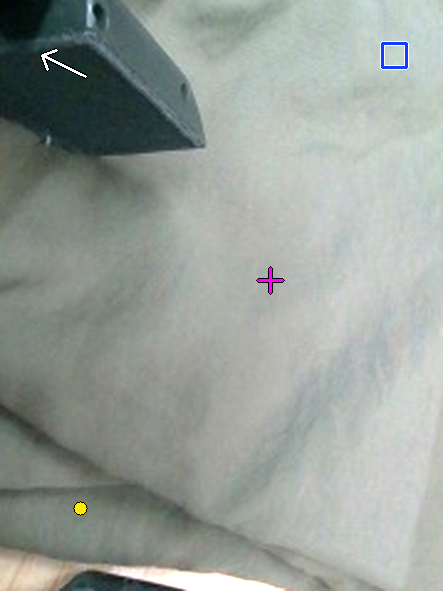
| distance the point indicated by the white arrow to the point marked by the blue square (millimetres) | 122 |
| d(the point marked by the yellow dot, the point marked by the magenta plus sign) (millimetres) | 63 |
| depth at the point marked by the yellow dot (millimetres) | 91 |
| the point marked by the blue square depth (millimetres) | 156 |
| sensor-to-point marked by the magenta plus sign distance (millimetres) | 124 |
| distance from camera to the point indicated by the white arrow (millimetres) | 64 |
